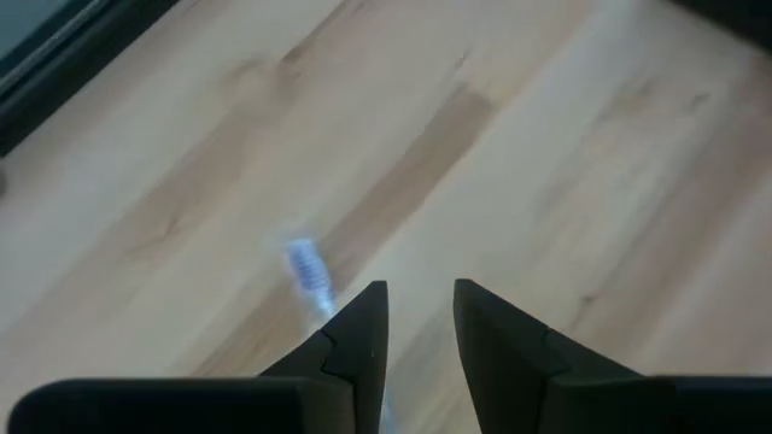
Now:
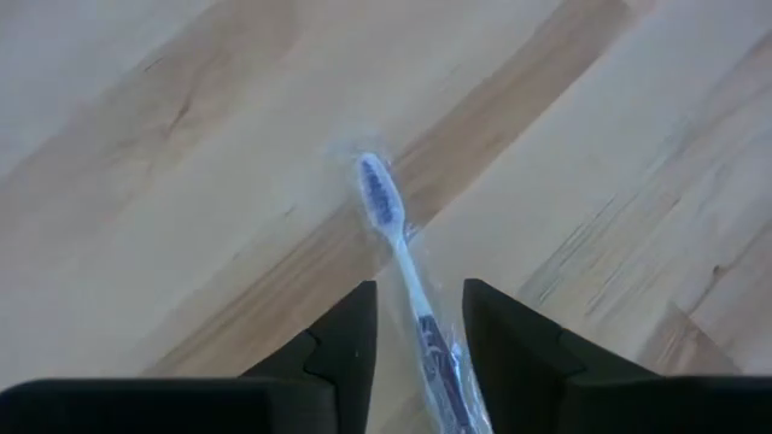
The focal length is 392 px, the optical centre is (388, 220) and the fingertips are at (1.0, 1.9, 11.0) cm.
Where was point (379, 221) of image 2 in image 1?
[308, 292]
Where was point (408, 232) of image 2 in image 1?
[331, 297]
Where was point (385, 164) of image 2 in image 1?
[313, 247]
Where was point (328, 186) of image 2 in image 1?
[269, 267]
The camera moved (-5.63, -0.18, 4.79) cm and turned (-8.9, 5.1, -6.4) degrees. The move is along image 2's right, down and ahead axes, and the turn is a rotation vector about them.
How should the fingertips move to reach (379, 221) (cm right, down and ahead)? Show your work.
Match in image 1: (308, 292)
Lens distortion: small
Corrected for the turn = (308, 292) rotated by (8.9, -5.1, 6.4) degrees = (268, 220)
Disparity in x = 268 - 379 = -111 px
Pixels from centre = 268 - 388 = -120 px
Depth = (focal length * move right - pixels from centre * move ahead) / disparity = (392 * (-5.63) - (-120) * 4.79) / (-111) = (-2206.96 - (-574.8)) / (-111) = -1632.16 / (-111) = 14.7 cm
Right of the camera = (x - centre x) * depth / focal length = (379 - 388) * 14.7 / 392 = -0.3 cm
Down from the camera = (y - centre y) * depth / focal length = (221 - 220) * 14.7 / 392 = 0.0 cm
Offset = (right, down, depth) - fingertips = (-0.3, 0.0, 14.7) - (1.0, 1.9, 11.0) = (-1.3, -1.9, 3.7) cm
If I closed now, would that point be between the fingertips? no
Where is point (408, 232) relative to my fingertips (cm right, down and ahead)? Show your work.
Match in image 1: (331, 297)
Lens distortion: small
Corrected for the turn = (331, 297) rotated by (8.9, -5.1, 6.4) degrees = (291, 227)
Disparity in x = 291 - 408 = -117 px
Pixels from centre = 291 - 388 = -97 px
Depth = (focal length * move right - pixels from centre * move ahead) / disparity = (392 * (-5.63) - (-97) * 4.79) / (-117) = (-2206.96 - (-464.63)) / (-117) = -1742.33 / (-117) = 14.9 cm
Right of the camera = (x - centre x) * depth / focal length = (408 - 388) * 14.9 / 392 = 0.8 cm
Down from the camera = (y - centre y) * depth / focal length = (232 - 220) * 14.9 / 392 = 0.5 cm
Offset = (right, down, depth) - fingertips = (0.8, 0.5, 14.9) - (1.0, 1.9, 11.0) = (-0.2, -1.4, 3.9) cm
If I closed now, would that point be between the fingertips? no
